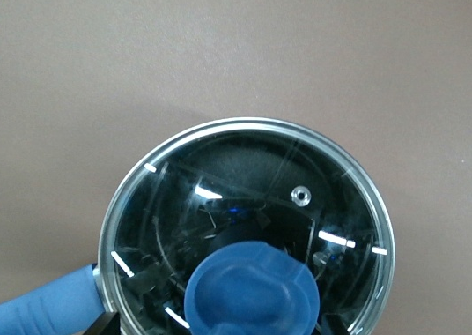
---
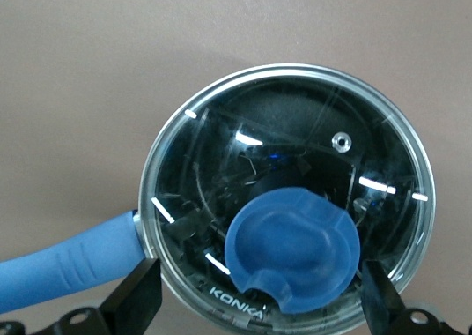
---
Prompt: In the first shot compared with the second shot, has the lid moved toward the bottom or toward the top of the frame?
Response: toward the bottom

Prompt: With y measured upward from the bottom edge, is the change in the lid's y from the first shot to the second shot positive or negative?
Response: positive

